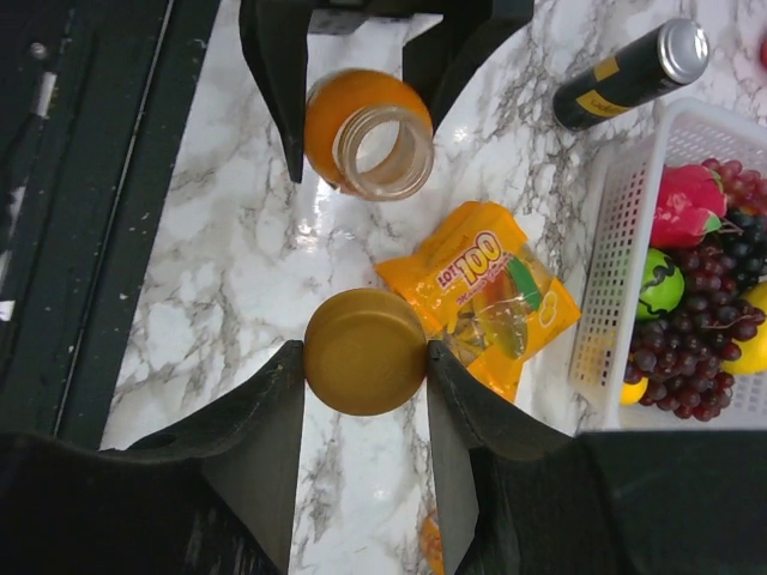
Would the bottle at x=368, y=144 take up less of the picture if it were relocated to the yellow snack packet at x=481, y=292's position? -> Yes.
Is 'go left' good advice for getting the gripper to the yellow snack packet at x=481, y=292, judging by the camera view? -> No.
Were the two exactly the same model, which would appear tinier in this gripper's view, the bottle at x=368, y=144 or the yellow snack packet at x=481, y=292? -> The yellow snack packet.
